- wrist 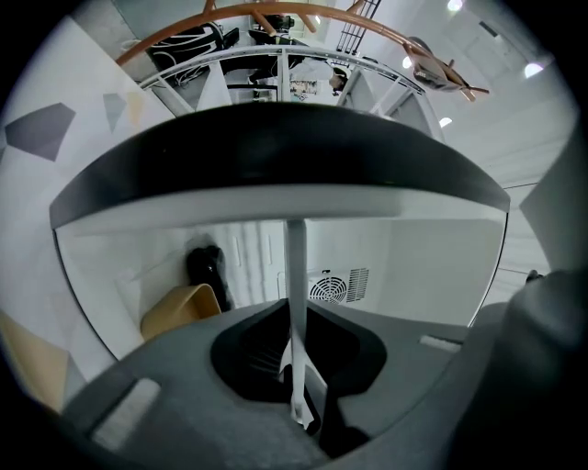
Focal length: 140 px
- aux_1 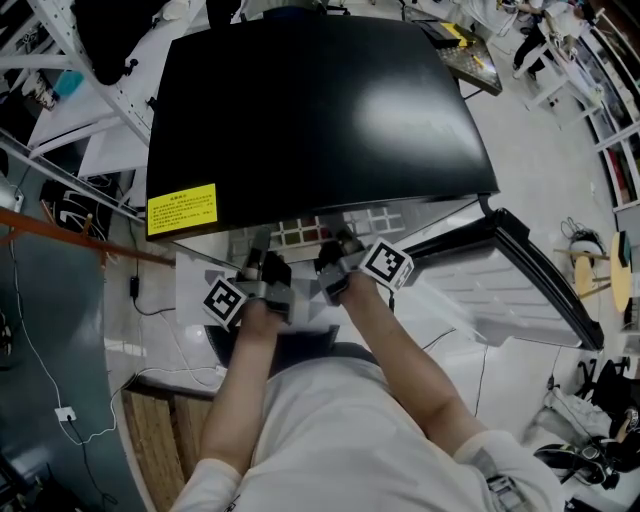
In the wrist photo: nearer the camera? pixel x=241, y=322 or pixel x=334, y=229 Pixel x=241, y=322
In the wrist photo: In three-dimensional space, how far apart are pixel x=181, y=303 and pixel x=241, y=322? 107mm
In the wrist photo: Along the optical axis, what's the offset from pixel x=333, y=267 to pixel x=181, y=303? -154mm
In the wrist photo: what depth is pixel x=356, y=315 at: 72mm
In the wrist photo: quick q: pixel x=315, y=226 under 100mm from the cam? No
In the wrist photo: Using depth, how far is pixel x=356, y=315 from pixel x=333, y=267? 204mm
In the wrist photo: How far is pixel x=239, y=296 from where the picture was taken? 259mm
